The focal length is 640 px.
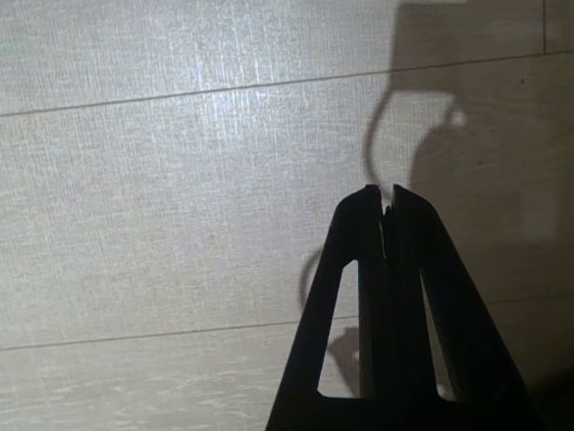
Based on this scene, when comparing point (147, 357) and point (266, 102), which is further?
point (147, 357)

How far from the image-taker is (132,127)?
1.607ft

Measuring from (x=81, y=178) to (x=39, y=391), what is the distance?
0.666 ft

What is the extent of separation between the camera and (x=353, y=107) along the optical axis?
0.47 metres

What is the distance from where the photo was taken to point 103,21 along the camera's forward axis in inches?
18.44

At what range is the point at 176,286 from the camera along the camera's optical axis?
20.81 inches

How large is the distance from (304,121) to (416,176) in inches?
3.74

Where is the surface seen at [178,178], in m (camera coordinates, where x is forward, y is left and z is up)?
(0.500, 0.082, 0.029)

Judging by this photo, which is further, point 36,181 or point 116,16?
point 36,181

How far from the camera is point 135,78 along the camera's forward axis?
479mm

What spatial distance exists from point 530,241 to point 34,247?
398 mm

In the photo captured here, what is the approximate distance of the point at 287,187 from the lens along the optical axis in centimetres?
49.6

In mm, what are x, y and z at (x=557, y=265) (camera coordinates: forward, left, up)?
(500, -219, -40)

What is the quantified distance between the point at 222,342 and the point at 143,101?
206 mm

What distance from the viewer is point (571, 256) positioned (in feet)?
1.63

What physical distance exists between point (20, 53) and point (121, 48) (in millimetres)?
75

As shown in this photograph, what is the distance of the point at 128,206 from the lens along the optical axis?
510 mm

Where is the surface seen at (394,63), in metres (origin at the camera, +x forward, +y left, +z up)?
(0.462, -0.079, 0.111)

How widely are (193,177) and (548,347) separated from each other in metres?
0.33

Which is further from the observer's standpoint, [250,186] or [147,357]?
[147,357]

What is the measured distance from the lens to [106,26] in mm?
469
